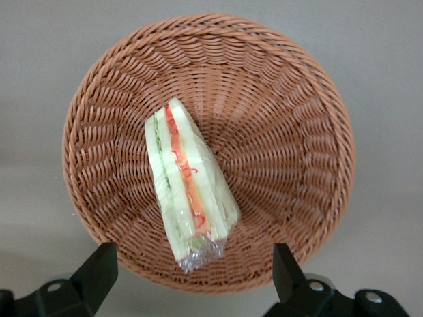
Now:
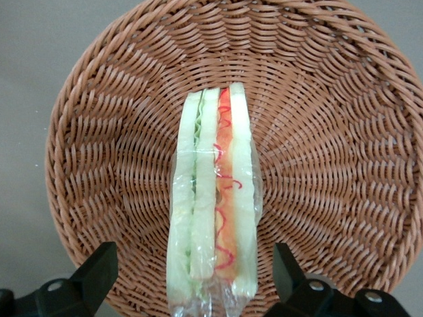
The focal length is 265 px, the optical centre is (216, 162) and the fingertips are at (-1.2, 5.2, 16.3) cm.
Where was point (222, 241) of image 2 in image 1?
[195, 211]
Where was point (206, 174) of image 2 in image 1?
[173, 172]
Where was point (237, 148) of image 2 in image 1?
[187, 146]
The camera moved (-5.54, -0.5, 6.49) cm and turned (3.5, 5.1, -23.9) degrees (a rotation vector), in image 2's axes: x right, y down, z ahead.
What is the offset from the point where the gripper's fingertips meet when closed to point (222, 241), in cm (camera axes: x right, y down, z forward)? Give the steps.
In image 1: (195, 211)
Lens distortion: small
With the camera's turn undone = (195, 211) rotated by (-3.5, -5.1, 23.9) degrees = (149, 210)
Disparity in x = 149 - 222 = -73 px
Pixels from centre = 149 - 216 = -67 px
Depth = (focal length * move right - pixels from centre * move ahead) / disparity = (265 * (-5.54) - (-67) * 6.49) / (-73) = (-1468.1 - (-434.83)) / (-73) = -1033.27 / (-73) = 14.2 cm
Right of the camera = (x - centre x) * depth / focal length = (222 - 216) * 14.2 / 265 = 0.3 cm
Down from the camera = (y - centre y) * depth / focal length = (241 - 162) * 14.2 / 265 = 4.2 cm
Offset = (right, down, depth) - fingertips = (0.3, 4.2, 14.2) - (-1.2, 5.2, 16.3) = (1.5, -1.0, -2.1) cm
Between the fingers? maybe
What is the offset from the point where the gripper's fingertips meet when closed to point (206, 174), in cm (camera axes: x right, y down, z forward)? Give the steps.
In image 1: (173, 172)
Lens distortion: small
With the camera's turn undone = (173, 172) rotated by (-3.5, -5.1, 23.9) degrees = (145, 165)
Disparity in x = 145 - 206 = -61 px
Pixels from centre = 145 - 216 = -71 px
Depth = (focal length * move right - pixels from centre * move ahead) / disparity = (265 * (-5.54) - (-71) * 6.49) / (-61) = (-1468.1 - (-460.79)) / (-61) = -1007.31 / (-61) = 16.5 cm
Right of the camera = (x - centre x) * depth / focal length = (206 - 216) * 16.5 / 265 = -0.6 cm
Down from the camera = (y - centre y) * depth / focal length = (174 - 162) * 16.5 / 265 = 0.7 cm
Offset = (right, down, depth) - fingertips = (-0.6, 0.7, 16.5) - (-1.2, 5.2, 16.3) = (0.6, -4.5, 0.2) cm
Between the fingers? no
